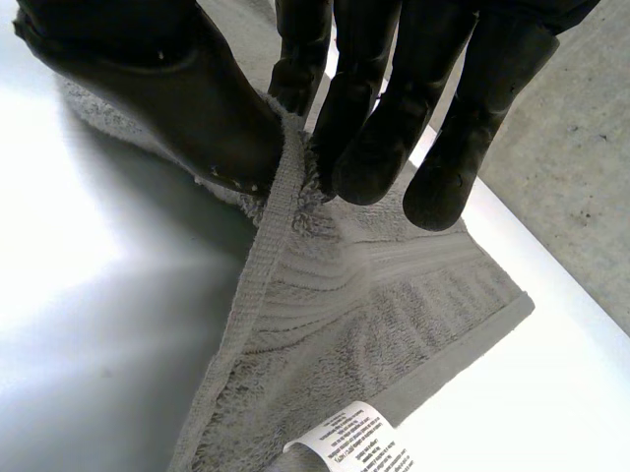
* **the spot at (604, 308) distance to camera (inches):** 22.7
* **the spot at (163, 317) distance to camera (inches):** 6.2
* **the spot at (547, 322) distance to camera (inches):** 16.7
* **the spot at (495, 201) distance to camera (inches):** 25.6
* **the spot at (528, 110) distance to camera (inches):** 24.8
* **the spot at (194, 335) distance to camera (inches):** 6.3
